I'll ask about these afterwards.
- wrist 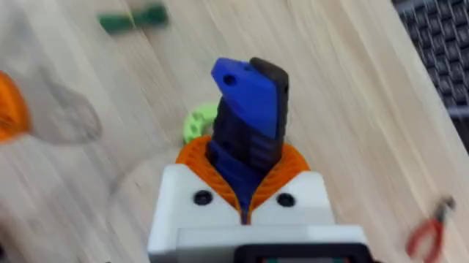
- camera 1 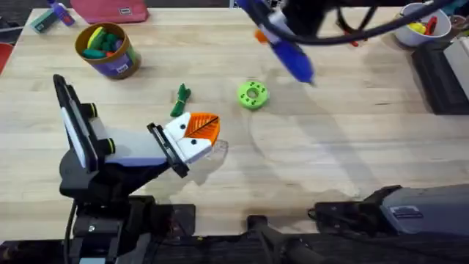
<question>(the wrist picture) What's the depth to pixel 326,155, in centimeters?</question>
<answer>45.3 centimetres</answer>
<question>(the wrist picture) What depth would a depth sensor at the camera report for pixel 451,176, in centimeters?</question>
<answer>49.3 centimetres</answer>
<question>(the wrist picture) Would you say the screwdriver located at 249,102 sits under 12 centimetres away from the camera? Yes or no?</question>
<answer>No</answer>
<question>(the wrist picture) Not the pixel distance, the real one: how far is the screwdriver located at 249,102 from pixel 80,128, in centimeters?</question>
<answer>33.7 centimetres</answer>
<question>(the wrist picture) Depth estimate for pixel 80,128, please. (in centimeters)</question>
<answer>39.5 centimetres</answer>
